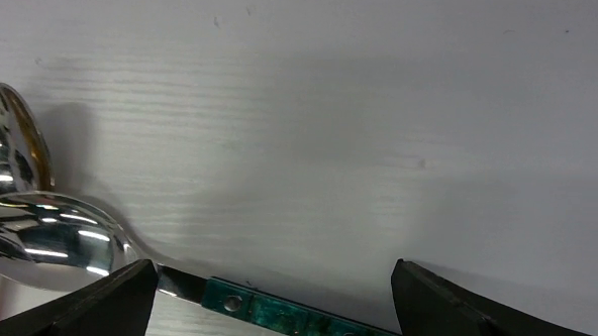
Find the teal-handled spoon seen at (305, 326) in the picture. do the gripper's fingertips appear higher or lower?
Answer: higher
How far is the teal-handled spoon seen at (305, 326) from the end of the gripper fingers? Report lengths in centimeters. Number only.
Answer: 2.8
